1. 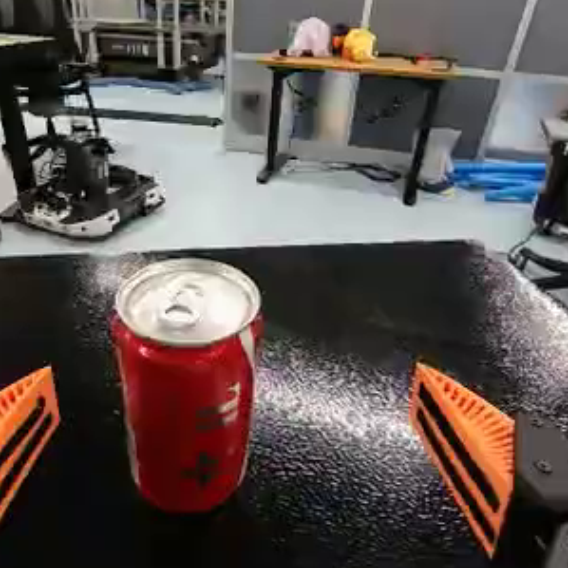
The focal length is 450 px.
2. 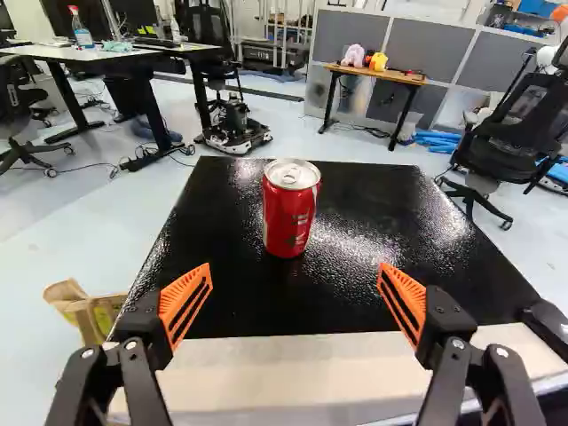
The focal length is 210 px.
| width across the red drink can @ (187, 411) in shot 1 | 54 mm |
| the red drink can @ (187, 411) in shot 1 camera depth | 175 mm |
